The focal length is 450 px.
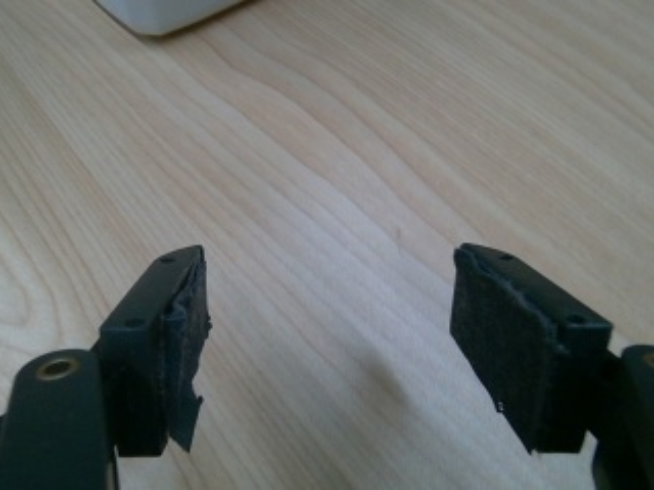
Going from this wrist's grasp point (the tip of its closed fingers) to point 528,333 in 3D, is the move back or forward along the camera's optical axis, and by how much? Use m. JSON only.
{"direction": "back", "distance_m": 0.039}

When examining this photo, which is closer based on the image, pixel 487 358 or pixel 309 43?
pixel 487 358

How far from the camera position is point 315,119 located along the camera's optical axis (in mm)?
170

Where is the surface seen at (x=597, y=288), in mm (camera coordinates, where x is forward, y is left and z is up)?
(152, -88, -14)

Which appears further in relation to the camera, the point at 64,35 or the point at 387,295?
the point at 64,35

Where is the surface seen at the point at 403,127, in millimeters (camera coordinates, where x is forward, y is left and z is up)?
(173, -29, 45)

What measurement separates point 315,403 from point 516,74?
16.2cm

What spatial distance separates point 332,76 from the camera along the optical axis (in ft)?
0.596

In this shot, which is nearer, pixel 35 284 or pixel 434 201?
pixel 35 284

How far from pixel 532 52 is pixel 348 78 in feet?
0.288

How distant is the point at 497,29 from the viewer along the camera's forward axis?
210 mm

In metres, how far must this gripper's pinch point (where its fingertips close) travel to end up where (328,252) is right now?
0.031

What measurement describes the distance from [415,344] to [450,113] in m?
0.097

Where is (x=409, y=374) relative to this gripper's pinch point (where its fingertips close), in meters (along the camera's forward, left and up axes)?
(0.017, -0.024, -0.031)

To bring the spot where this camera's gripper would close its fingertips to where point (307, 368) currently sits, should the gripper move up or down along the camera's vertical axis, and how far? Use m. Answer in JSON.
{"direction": "down", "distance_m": 0.029}

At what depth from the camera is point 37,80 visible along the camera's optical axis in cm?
16.1

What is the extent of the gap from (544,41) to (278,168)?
144 millimetres

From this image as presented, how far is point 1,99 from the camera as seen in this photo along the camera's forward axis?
154mm

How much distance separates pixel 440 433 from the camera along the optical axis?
0.404 feet

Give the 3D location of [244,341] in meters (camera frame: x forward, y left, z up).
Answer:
(0.127, 0.024, -0.028)

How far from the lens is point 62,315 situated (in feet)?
0.401

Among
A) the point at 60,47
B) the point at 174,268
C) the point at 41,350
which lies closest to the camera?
the point at 174,268

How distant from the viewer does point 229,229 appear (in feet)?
0.469

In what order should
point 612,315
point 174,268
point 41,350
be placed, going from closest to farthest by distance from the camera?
point 174,268
point 41,350
point 612,315

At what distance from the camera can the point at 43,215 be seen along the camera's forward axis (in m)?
0.136

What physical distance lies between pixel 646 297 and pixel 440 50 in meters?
0.125

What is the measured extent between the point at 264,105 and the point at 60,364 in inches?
5.12
